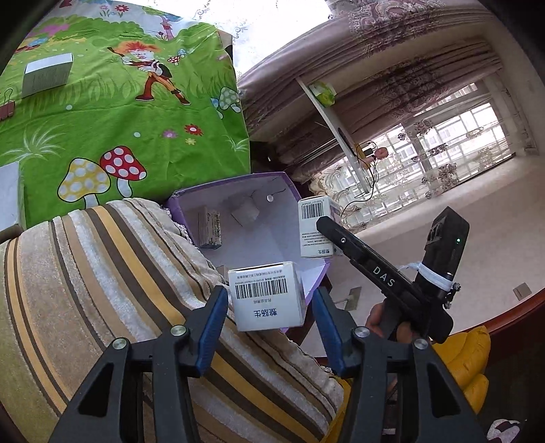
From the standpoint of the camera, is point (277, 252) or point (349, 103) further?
point (349, 103)

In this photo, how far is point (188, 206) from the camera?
1.018 feet

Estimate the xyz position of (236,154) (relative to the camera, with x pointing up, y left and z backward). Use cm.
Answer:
(14.6, 5.8, -35.8)

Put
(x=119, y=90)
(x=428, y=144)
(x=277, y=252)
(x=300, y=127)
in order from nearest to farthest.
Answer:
(x=119, y=90), (x=277, y=252), (x=428, y=144), (x=300, y=127)

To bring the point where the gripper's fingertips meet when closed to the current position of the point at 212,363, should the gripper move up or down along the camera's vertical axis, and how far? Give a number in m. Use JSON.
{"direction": "down", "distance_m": 0.037}

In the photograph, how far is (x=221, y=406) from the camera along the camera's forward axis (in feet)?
0.275

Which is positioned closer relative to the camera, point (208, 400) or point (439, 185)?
point (208, 400)

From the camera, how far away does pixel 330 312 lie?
0.291ft

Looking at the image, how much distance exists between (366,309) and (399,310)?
1.115 meters

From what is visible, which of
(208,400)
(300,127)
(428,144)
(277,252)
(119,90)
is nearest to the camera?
(208,400)

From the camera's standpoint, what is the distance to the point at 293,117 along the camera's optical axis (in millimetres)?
1365

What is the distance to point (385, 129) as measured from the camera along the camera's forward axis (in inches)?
47.81

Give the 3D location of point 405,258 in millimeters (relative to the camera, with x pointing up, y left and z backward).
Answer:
(-143, -878, -1139)

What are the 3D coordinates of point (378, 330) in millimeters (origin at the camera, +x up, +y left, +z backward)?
(-88, -102, -162)

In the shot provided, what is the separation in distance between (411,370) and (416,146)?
170.2cm

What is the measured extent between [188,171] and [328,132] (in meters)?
1.432

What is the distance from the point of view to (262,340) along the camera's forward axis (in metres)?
0.134

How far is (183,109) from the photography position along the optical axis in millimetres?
299

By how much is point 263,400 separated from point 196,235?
0.300m

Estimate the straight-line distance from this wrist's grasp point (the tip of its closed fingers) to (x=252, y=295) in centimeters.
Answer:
2.9

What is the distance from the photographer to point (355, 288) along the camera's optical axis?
137.6 cm

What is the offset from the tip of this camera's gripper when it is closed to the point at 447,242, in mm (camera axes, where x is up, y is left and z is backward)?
(29, -153, -1)

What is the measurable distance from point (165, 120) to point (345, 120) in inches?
57.30

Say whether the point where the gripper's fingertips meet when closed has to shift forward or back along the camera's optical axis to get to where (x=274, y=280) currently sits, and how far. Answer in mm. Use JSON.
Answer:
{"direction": "back", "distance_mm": 27}

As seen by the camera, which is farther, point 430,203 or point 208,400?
point 430,203

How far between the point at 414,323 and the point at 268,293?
138mm

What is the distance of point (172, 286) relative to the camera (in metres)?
0.121
